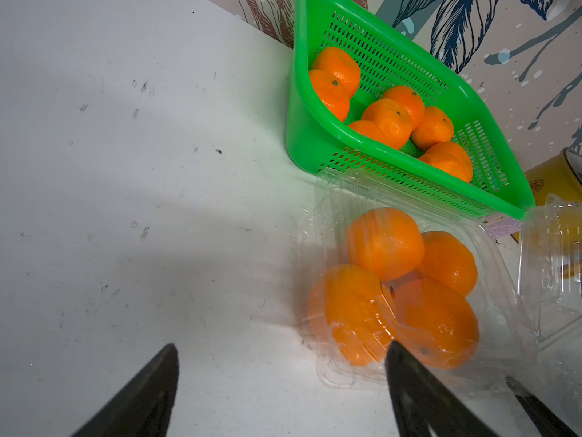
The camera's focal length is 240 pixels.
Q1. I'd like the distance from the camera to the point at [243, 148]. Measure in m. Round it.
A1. Around 0.28 m

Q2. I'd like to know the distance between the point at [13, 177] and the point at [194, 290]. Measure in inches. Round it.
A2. Around 6 in

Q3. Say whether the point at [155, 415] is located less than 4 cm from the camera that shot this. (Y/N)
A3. N

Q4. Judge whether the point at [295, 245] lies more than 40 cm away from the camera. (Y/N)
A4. N

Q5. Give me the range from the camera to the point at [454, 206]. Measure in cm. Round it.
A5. Around 32 cm

